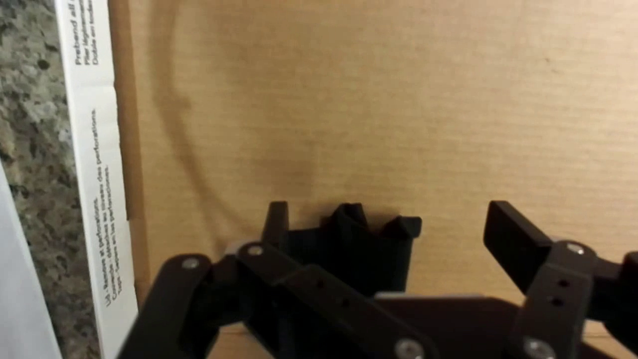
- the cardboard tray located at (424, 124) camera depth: 22 cm.
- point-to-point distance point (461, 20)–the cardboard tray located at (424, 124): 6 cm.
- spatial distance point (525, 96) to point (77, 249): 29 cm.
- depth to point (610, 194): 24 cm.
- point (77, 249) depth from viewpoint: 23 cm.
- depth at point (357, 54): 21 cm.
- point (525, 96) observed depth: 22 cm.
